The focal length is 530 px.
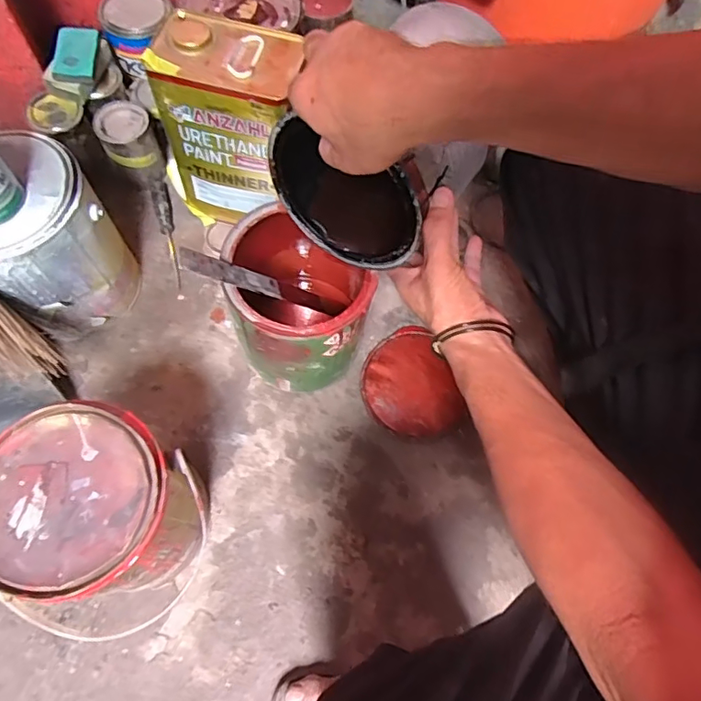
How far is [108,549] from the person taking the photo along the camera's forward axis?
16.58 inches

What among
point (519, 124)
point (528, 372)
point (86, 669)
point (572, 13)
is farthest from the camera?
point (572, 13)

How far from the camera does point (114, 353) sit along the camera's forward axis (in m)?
0.691

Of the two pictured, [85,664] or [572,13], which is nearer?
[85,664]

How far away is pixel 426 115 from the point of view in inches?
12.25

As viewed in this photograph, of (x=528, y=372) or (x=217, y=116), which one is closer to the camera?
(x=528, y=372)

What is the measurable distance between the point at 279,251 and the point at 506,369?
1.213 ft

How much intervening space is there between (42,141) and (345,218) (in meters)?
0.327

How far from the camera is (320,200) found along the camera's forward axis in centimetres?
53.4

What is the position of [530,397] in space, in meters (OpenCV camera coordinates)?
(0.124, 0.033, 0.367)

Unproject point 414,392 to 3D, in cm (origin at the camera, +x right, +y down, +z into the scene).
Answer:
(8.2, 5.4, 68.8)

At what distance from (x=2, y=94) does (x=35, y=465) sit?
0.523 m

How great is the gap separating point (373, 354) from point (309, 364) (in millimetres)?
138

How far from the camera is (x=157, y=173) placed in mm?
780

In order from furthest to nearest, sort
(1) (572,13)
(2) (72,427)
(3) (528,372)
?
1. (1) (572,13)
2. (2) (72,427)
3. (3) (528,372)

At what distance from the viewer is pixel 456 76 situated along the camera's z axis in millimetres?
301

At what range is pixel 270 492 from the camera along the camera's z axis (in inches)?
25.67

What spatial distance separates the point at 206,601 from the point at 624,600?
48.6 cm

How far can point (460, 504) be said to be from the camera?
0.658 metres

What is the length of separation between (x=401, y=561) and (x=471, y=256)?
36.2 cm

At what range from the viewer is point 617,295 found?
0.447 m

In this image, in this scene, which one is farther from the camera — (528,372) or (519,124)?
(528,372)

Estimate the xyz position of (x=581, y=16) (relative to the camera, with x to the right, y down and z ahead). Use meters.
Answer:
(0.272, -0.394, 0.627)
